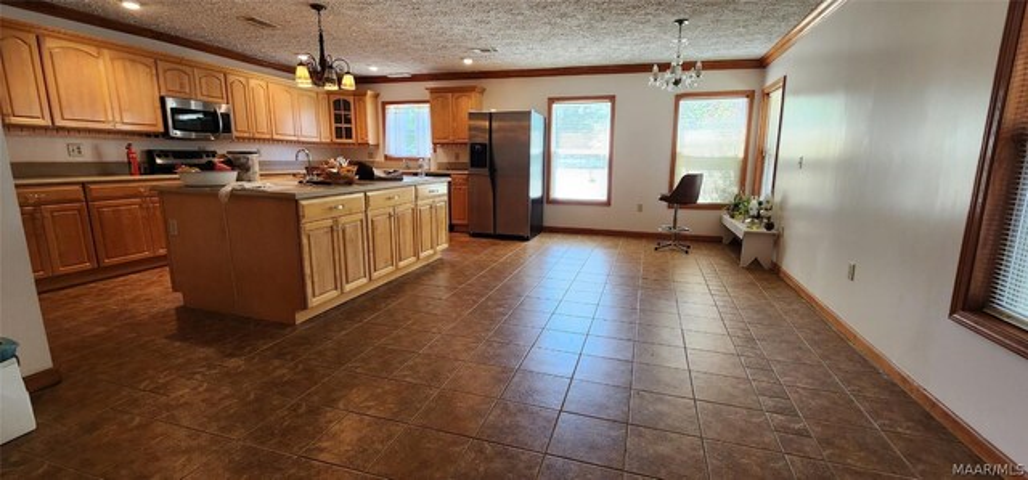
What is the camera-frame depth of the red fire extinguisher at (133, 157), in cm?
445.3
